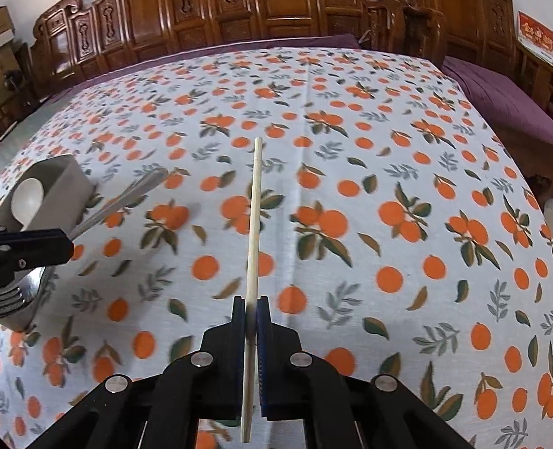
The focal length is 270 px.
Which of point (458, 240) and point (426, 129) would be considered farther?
point (426, 129)

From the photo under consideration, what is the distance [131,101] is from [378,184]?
485 mm

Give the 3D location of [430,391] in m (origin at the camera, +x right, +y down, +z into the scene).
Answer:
(0.102, 0.104, 0.131)

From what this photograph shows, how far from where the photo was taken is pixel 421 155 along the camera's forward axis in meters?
0.269

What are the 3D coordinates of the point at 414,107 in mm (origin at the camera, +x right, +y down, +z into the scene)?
(206, -172, 339)

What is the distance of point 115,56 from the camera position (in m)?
1.123

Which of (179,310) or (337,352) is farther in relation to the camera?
(179,310)

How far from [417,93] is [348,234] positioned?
1.079 ft

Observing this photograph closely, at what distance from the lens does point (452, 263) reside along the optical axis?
0.186 meters

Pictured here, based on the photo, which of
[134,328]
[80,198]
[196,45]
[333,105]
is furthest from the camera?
[196,45]

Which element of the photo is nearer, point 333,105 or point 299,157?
point 299,157

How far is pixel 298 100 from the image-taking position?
35.8 centimetres

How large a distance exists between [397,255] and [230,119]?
0.872 ft

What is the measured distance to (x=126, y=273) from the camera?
20.4 cm

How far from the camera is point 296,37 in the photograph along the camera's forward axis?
101.1cm

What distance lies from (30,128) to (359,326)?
984mm

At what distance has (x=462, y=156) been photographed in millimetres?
267

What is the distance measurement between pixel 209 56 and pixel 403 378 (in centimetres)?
70.9

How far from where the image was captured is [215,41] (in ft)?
3.493

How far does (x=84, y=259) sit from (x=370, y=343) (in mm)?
259

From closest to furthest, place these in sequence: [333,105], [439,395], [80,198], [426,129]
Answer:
[439,395] → [80,198] → [426,129] → [333,105]

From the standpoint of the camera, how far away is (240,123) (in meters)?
0.331

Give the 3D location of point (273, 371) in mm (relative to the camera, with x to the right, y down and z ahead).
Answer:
(0, 45, 75)
